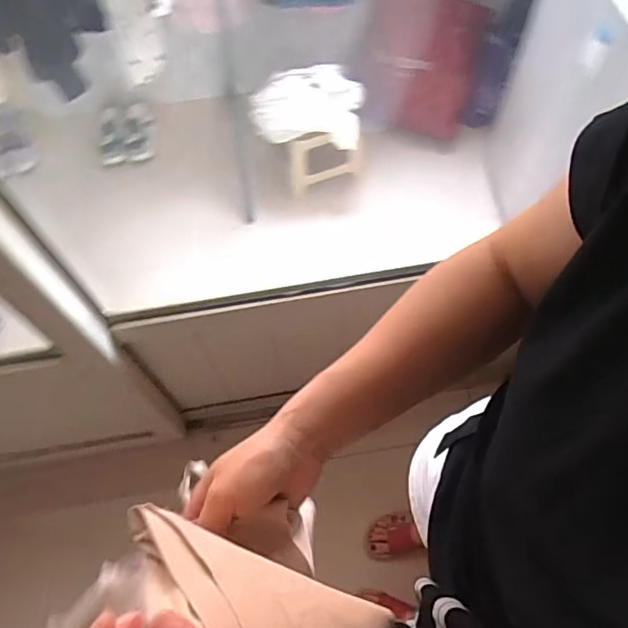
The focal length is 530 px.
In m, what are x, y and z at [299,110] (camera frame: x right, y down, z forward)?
(-0.047, -0.642, 1.667)

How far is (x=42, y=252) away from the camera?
767mm

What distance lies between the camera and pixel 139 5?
125.3cm

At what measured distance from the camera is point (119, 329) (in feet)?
3.155

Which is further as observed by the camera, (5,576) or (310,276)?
(310,276)

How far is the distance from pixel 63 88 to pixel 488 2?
60.34 inches

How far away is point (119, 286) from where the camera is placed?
1827 millimetres

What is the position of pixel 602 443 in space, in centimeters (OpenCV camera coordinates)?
(12.9, 5.8, 23.6)

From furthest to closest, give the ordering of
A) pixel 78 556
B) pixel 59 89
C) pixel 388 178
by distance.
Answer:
pixel 388 178, pixel 78 556, pixel 59 89

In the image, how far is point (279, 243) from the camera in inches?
75.54

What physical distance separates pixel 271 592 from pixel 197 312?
0.745 meters

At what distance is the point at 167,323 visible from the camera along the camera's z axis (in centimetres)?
97.0

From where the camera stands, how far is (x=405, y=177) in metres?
1.944

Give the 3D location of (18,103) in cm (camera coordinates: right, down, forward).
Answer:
(-90.5, -64.6, 162.4)

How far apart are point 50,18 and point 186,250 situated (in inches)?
30.11

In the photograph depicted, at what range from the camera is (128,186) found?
180.9 cm

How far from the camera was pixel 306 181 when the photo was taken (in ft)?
5.948

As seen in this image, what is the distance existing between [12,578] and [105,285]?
0.936 m

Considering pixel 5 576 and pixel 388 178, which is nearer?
pixel 5 576

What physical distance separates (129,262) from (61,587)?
3.426 ft

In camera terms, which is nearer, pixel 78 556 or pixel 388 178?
pixel 78 556

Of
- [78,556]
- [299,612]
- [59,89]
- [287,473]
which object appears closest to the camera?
[299,612]

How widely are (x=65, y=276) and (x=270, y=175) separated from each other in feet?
3.522
